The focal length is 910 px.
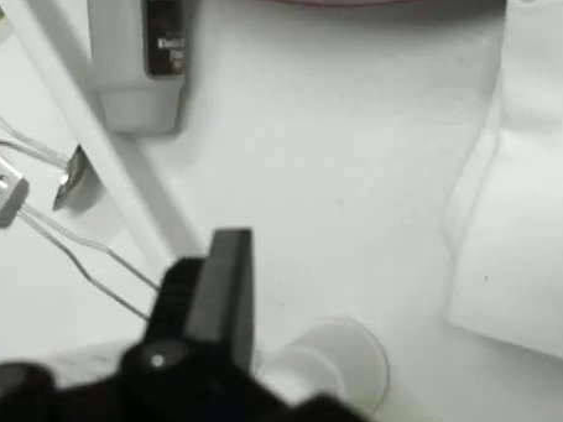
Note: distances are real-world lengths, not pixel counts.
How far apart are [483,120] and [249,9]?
11.9 centimetres

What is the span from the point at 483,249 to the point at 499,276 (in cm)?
1.2

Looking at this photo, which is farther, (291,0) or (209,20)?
(209,20)

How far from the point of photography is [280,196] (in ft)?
1.348

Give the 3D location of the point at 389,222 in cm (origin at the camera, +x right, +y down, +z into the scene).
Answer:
(4.7, 0.5, 39.5)

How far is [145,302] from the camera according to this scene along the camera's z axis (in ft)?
1.419

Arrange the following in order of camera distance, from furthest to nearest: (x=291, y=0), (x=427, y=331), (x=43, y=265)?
1. (x=43, y=265)
2. (x=427, y=331)
3. (x=291, y=0)

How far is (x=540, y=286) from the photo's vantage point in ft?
1.094

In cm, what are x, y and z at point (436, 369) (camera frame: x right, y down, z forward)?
(6.6, 6.8, 39.1)

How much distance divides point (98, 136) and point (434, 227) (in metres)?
0.155

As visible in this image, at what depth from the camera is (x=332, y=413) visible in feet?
0.314

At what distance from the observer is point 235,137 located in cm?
41.7

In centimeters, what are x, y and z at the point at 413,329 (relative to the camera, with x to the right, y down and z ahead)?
(5.7, 5.1, 39.3)

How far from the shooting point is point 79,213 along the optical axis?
0.443 meters

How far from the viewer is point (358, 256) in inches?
15.75

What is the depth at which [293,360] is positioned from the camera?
0.345 meters

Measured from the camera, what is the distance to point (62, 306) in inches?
17.59

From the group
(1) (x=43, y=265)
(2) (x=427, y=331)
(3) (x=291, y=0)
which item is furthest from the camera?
(1) (x=43, y=265)

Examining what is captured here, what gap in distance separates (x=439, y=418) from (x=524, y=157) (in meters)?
0.126

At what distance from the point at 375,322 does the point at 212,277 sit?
266mm

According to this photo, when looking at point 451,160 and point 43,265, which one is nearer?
point 451,160

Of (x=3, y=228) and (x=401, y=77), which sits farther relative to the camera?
(x=3, y=228)
